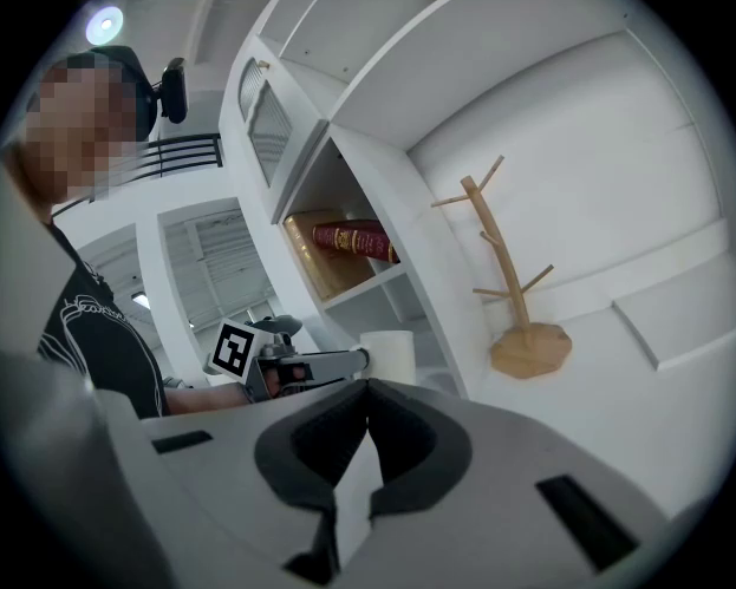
> Point x=497, y=201: how much farther than point x=389, y=334? No need to be exact.
~6 centimetres
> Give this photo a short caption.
A gripper's view of a white shelving unit, with a person standing at the left.
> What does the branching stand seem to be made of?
It seems to be made of light-coloured wood.
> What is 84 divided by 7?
84 divided by 7 is 12.
> The wooden mug stand @ x=513, y=287 and point x=214, y=348: which is further from the camera?
the wooden mug stand @ x=513, y=287
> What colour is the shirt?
Black with a white design
